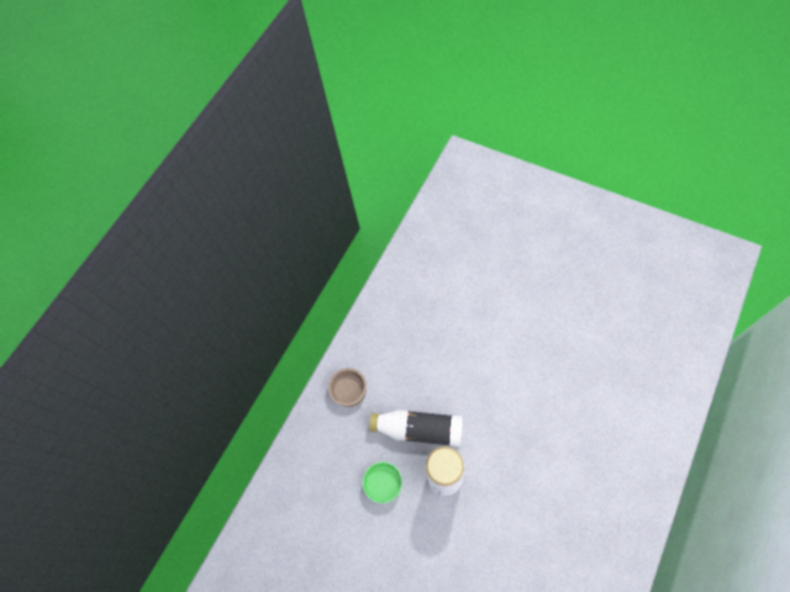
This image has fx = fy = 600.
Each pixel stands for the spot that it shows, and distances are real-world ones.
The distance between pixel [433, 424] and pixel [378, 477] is 0.122 metres.
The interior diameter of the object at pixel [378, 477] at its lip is 0.057 metres.
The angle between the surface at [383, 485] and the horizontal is 0 deg.
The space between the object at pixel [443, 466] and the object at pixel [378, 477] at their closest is 0.039 metres.
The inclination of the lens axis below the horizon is 66 deg.
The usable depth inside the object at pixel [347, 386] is 0.020 metres.
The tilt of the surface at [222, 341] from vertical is 0 deg.
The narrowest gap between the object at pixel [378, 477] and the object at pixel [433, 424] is 0.038 metres.
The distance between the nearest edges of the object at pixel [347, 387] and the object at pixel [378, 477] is 0.101 metres.
